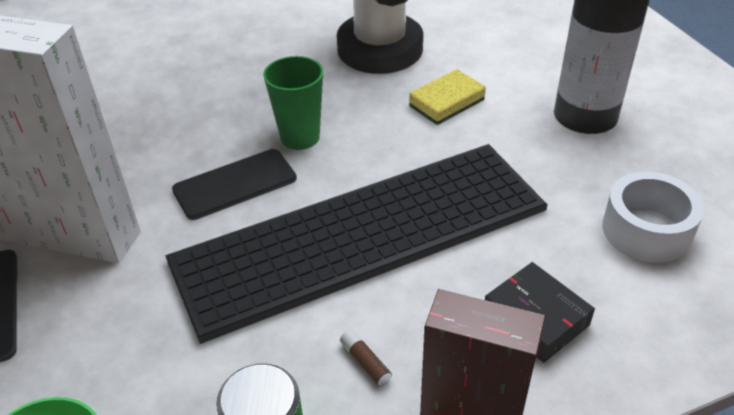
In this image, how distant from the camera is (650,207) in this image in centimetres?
90.9

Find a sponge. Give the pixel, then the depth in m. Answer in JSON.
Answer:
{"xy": [447, 96], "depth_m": 1.046}

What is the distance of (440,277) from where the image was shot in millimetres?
841

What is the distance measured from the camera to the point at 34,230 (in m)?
0.865

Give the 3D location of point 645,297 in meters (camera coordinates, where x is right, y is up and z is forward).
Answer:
(0.300, -0.098, 0.814)

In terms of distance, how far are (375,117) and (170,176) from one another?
0.290 meters

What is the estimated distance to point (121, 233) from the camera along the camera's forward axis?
2.816 feet

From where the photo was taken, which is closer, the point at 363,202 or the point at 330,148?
the point at 363,202

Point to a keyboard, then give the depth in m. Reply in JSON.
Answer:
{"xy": [347, 239], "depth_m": 0.862}

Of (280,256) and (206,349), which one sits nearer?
(206,349)

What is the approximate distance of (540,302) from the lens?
77.5cm

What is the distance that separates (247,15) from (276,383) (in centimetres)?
81.6

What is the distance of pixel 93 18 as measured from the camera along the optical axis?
126.9 centimetres

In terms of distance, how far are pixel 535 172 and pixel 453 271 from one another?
20.2 centimetres

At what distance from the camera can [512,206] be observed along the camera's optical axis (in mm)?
896

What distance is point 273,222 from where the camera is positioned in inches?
34.86

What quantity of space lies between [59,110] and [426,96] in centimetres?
50.4

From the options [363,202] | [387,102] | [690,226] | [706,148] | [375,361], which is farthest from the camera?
[387,102]

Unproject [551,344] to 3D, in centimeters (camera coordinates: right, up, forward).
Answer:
(18.1, -13.5, 74.0)
